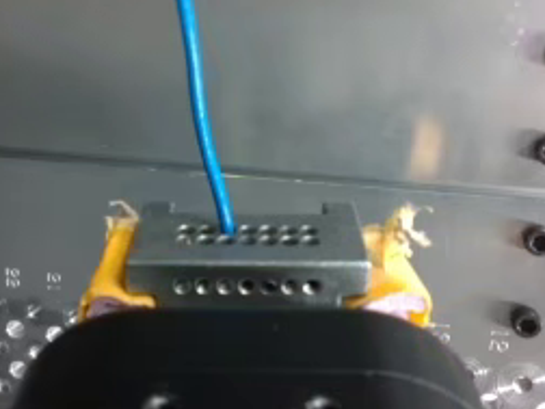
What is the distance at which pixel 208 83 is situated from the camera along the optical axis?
0.239 metres

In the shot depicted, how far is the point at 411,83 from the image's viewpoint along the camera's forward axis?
221mm

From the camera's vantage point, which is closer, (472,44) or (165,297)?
(165,297)

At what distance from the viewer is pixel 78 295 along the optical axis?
27.4 cm

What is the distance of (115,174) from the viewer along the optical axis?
0.842ft

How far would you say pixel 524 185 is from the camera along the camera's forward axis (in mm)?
221

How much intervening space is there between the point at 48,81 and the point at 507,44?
0.550ft

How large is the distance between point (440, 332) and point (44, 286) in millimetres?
164

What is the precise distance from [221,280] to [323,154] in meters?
0.130

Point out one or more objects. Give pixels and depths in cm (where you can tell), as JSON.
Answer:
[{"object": "grey metal connector block", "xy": [243, 256], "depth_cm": 11.2}, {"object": "thin blue cable", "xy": [202, 100]}]

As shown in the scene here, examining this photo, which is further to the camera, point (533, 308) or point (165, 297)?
point (533, 308)

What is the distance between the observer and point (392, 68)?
222 mm

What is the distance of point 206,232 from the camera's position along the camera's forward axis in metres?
0.120

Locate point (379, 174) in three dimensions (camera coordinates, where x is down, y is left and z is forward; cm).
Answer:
(-1.1, -3.8, 23.1)

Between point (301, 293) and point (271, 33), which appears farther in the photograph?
point (271, 33)

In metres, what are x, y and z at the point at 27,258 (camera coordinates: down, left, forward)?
(0.023, 0.105, 0.276)

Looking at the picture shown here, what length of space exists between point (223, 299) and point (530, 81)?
14.6 cm

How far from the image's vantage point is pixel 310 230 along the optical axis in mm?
121
